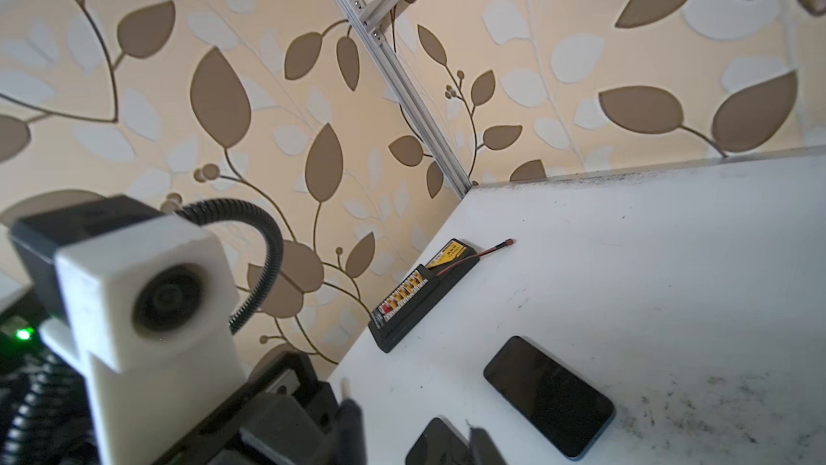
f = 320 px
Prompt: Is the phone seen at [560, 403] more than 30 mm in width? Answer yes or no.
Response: Yes.

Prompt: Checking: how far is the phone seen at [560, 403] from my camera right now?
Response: 359 mm.

